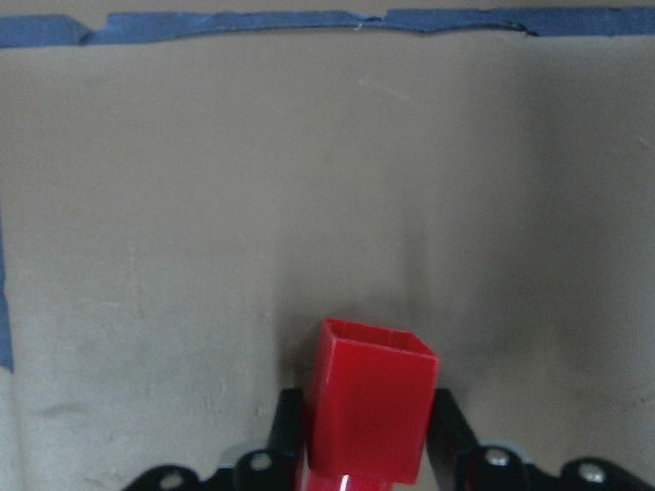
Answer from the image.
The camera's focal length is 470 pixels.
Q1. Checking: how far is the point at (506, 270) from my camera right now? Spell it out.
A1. Seventeen centimetres.

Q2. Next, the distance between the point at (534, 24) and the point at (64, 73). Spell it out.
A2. Sixteen centimetres.

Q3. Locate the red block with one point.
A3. (368, 399)

